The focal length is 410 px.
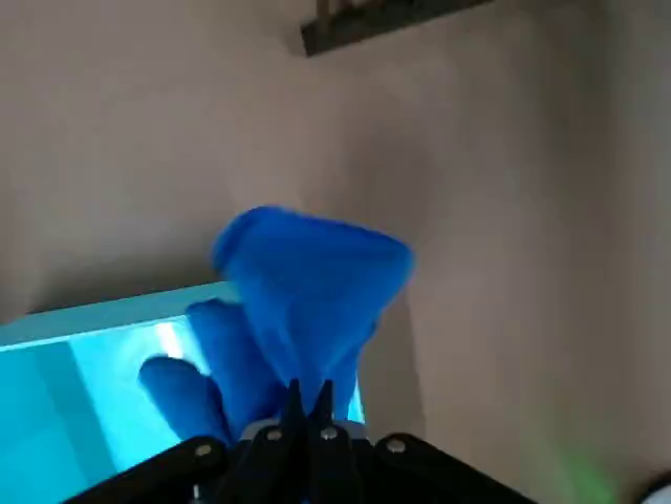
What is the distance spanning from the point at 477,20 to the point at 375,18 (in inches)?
3.47

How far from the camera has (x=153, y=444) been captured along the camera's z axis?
1.398ft

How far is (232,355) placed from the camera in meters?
0.167

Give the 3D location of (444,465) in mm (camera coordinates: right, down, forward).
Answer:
(25, 49, 94)

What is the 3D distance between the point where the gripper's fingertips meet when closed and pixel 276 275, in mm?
50

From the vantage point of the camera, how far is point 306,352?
15.0cm

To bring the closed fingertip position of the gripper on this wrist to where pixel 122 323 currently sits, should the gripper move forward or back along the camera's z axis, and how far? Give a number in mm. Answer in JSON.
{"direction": "forward", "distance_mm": 141}

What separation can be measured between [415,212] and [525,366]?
20.6cm

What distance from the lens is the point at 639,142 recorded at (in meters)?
0.369

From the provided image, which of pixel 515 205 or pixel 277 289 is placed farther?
pixel 515 205

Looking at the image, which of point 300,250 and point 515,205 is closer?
point 300,250

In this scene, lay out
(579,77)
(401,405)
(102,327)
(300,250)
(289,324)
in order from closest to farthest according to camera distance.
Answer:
(289,324) < (300,250) < (102,327) < (579,77) < (401,405)

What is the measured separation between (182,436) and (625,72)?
17.18 inches

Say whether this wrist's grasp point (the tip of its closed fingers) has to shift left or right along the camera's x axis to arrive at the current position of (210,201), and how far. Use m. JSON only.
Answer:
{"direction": "left", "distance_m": 0.107}

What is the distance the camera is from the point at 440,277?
0.396 meters

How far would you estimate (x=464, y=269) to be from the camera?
0.395m

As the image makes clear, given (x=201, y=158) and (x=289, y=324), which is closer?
(x=289, y=324)

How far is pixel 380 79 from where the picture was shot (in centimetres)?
34.8

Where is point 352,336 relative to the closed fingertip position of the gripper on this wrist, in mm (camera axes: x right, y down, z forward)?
(15, -23, 2)

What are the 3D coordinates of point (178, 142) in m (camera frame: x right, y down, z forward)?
(-0.139, -0.098, 0.356)

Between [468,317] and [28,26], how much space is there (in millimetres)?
463

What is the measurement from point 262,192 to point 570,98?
288mm

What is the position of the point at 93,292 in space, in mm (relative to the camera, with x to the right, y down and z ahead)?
(-233, 37, 387)

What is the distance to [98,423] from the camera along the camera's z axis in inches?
16.45

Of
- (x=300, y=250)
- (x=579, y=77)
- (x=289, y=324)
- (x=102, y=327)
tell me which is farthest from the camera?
(x=579, y=77)

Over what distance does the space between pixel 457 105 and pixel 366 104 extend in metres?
0.081

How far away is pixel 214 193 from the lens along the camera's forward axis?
36.8 cm
